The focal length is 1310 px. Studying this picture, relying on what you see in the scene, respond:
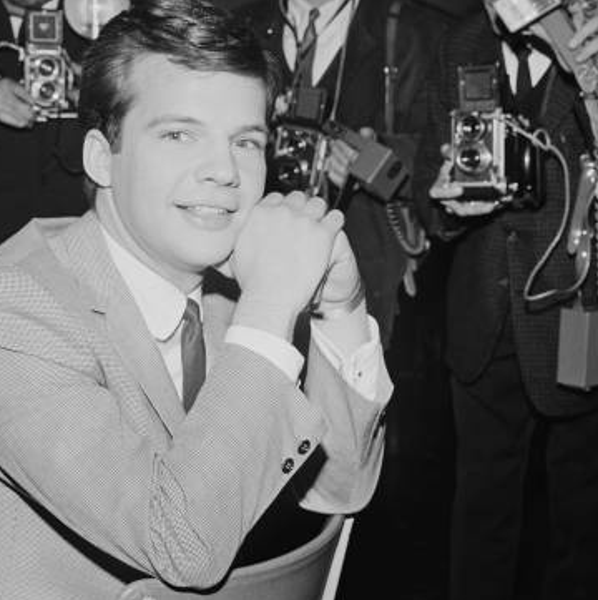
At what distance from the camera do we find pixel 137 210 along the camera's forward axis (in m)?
1.72

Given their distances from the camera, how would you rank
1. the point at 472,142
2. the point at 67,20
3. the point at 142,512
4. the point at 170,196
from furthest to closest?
the point at 67,20
the point at 472,142
the point at 170,196
the point at 142,512

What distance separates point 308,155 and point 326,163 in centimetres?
6

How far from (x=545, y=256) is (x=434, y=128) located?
45cm

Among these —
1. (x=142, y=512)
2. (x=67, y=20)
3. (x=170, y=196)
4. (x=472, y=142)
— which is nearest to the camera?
(x=142, y=512)

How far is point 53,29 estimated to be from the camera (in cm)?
320

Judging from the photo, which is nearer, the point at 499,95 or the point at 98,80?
the point at 98,80

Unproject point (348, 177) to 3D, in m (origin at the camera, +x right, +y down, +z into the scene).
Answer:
(0.12, -0.30, 3.18)

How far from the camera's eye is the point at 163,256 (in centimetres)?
173

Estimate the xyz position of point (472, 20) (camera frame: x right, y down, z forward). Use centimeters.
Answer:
(38, -62, 295)

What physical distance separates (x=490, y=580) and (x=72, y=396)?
174cm

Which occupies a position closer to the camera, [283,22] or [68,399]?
[68,399]

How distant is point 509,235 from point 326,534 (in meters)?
1.47

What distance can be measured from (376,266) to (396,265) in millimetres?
51

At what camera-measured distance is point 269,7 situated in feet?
11.4

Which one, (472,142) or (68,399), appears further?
(472,142)

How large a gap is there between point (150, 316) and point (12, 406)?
0.36 m

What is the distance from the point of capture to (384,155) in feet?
10.2

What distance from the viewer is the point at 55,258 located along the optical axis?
5.42ft

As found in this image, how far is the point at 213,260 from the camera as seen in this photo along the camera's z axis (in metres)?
1.70

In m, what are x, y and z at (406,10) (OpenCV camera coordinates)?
(0.28, -0.75, 3.43)

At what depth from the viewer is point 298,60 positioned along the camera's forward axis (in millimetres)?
3349

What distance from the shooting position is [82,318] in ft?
5.15
